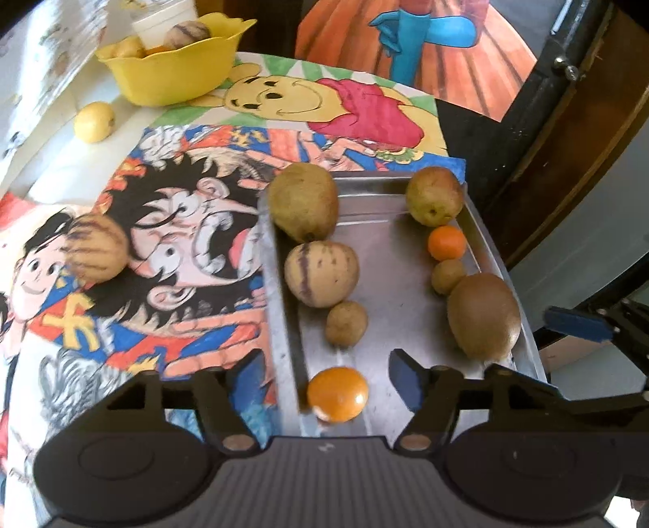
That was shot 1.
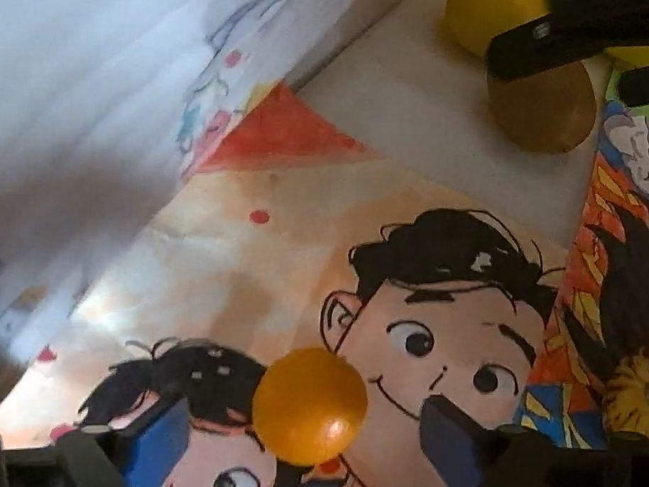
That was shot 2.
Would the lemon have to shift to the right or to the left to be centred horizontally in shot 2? Left
